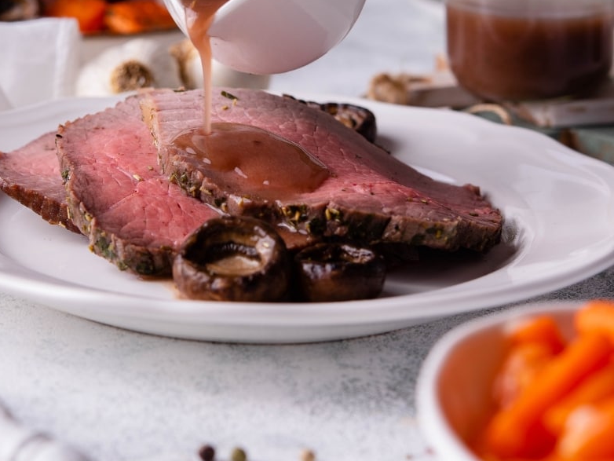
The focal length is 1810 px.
[request] How long is the sliced roast beef at pixel 345,188, measured along its longest visible side? Report lengths in cm.
[reply] roughly 11.7 centimeters
[request] How much does the cooked mushroom at pixel 232,262 measure along its longest side? Report lengths in cm.
[reply] roughly 3.4 centimeters
[request] How far apart, point to point, are the sliced roast beef at pixel 345,188 and the cooked mushroom at pixel 232,262? Report lengths in cm.
[reply] roughly 5.5 centimeters
[request] what depth is the sliced roast beef at pixel 345,188 at
Report lengths in cm.
[reply] roughly 57.2 centimeters
